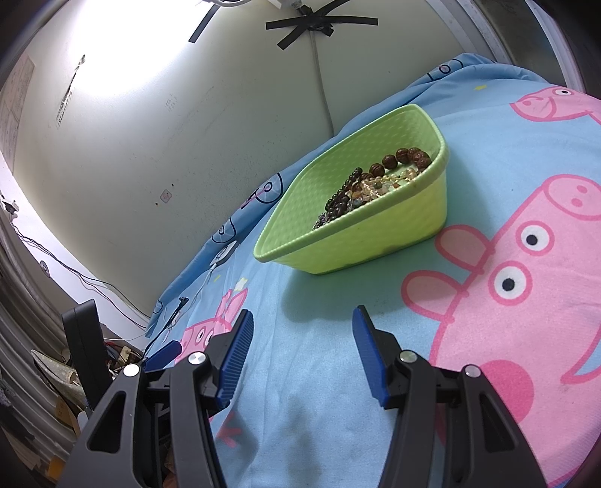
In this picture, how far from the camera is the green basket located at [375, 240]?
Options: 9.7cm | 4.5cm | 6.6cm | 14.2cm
14.2cm
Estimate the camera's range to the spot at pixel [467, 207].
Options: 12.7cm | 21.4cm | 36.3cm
12.7cm
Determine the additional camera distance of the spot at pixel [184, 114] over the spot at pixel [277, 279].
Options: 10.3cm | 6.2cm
10.3cm
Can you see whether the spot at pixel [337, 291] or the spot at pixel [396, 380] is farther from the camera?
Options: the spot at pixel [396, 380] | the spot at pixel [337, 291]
the spot at pixel [337, 291]
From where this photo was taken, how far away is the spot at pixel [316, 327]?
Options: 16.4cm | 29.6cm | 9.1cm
16.4cm
